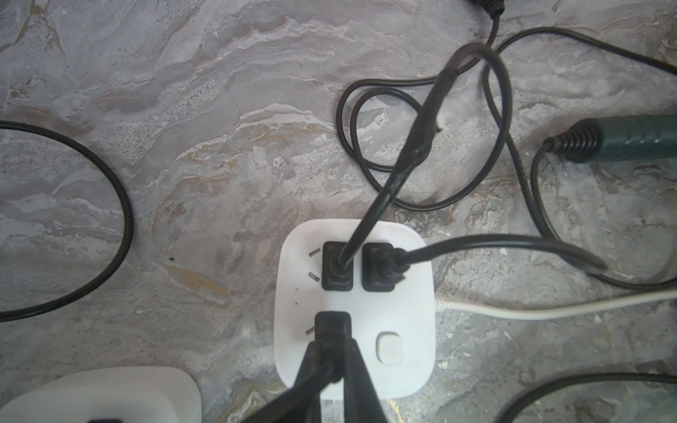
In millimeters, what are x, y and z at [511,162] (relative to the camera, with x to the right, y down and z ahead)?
(151, -43, 199)

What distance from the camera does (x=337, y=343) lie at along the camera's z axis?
0.306 ft

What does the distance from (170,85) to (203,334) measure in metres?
0.177

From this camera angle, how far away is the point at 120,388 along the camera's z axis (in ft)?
0.405

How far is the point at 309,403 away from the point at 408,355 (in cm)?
9.2

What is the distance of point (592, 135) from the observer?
7.09 inches

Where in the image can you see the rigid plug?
[333, 324]

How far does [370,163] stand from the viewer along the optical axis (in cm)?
18.2

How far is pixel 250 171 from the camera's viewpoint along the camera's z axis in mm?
178

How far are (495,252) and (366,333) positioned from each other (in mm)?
124

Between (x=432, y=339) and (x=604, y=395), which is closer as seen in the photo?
(x=432, y=339)

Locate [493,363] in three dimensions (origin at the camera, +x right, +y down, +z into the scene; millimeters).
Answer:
(115, 98, 168)

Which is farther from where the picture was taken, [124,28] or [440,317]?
[124,28]

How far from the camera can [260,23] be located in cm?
20.2

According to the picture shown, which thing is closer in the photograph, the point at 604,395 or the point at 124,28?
the point at 604,395

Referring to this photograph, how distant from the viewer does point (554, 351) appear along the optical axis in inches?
6.82

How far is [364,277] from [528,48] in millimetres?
261

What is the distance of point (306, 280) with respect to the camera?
13.6 cm
